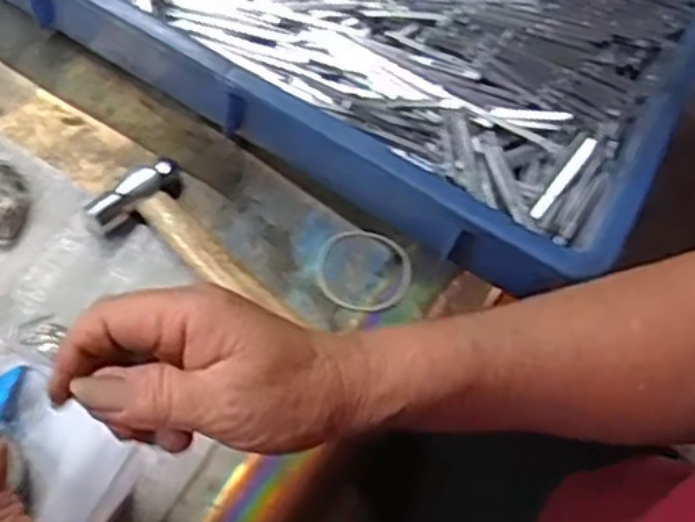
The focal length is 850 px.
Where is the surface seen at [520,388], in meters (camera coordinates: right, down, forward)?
(0.066, 0.048, 0.356)

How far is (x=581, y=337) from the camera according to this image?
1.180 ft

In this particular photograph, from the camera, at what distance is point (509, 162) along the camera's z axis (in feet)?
1.63

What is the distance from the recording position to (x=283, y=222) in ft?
1.63

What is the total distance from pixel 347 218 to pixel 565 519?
0.627ft

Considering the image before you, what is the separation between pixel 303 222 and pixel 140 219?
0.10 metres

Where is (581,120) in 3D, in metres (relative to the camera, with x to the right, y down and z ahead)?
(0.133, -0.083, 0.504)

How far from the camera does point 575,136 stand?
0.49 metres

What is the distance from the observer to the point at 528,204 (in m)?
0.49

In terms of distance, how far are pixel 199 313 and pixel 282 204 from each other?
201mm

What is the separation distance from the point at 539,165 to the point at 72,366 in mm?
300

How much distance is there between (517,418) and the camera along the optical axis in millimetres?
368

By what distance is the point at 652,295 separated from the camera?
0.37 meters

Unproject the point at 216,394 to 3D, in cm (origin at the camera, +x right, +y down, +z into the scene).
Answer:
(-4.6, 4.6, 29.9)

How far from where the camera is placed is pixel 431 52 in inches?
20.09

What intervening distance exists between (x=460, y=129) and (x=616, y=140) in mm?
89

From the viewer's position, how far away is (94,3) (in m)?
0.45

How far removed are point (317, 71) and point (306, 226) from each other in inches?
3.71
